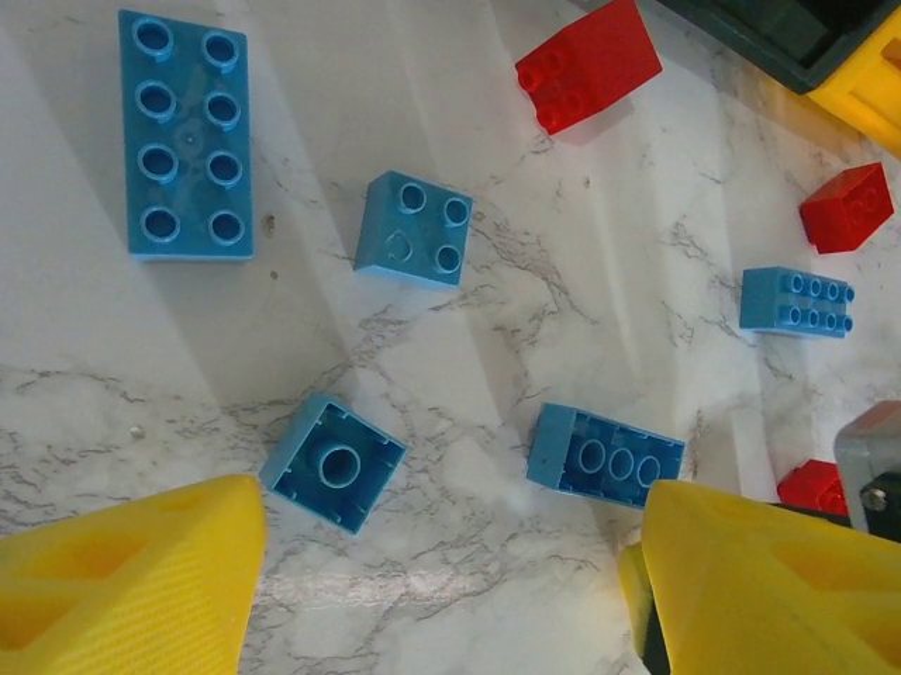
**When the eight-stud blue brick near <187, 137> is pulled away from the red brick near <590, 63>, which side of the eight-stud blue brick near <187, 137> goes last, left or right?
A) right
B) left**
A

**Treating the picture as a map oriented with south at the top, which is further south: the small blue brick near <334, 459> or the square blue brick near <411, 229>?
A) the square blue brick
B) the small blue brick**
A

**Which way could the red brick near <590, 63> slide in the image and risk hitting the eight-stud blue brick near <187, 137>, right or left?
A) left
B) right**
A

